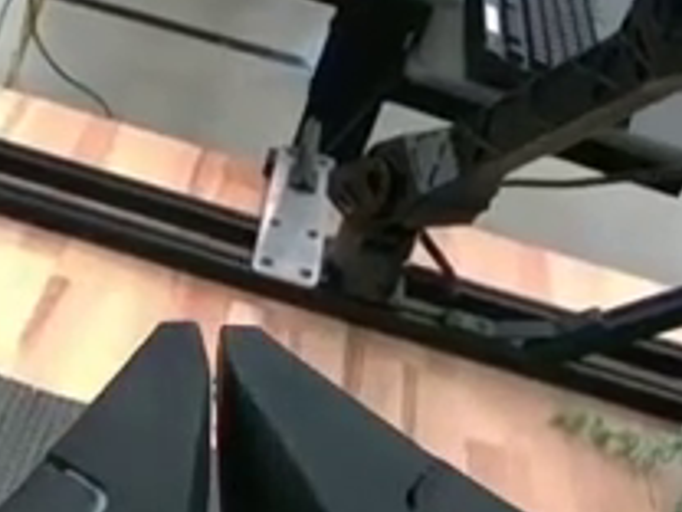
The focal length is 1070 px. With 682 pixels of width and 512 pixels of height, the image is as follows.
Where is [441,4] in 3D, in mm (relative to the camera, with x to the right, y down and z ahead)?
(90, -240, 1038)

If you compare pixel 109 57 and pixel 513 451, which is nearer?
pixel 513 451

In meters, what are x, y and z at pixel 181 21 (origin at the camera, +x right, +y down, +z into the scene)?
(-0.468, -0.689, 3.065)

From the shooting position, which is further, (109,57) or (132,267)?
(109,57)

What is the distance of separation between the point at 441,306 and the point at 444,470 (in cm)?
77.6

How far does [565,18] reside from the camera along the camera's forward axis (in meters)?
1.193

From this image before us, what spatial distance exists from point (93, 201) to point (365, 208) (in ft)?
0.702

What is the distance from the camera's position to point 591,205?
2805 millimetres

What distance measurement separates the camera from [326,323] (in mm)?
813

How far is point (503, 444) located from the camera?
77.2 cm

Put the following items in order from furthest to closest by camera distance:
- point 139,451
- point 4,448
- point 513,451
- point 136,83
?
point 136,83 → point 513,451 → point 4,448 → point 139,451

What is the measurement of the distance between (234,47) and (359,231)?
2.309 metres

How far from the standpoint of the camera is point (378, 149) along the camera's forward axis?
0.767 m

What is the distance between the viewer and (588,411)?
2.717 feet

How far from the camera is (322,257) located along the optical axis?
2.786ft

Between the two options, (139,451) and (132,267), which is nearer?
(139,451)

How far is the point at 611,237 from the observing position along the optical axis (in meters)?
2.696

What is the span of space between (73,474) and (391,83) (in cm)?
101.1

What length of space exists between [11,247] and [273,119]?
2.035 m

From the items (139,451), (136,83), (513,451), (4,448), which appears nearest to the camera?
(139,451)

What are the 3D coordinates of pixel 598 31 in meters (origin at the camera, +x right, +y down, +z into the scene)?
(0.268, -0.243, 1.207)

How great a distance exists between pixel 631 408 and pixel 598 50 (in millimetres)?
333

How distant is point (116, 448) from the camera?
0.247ft
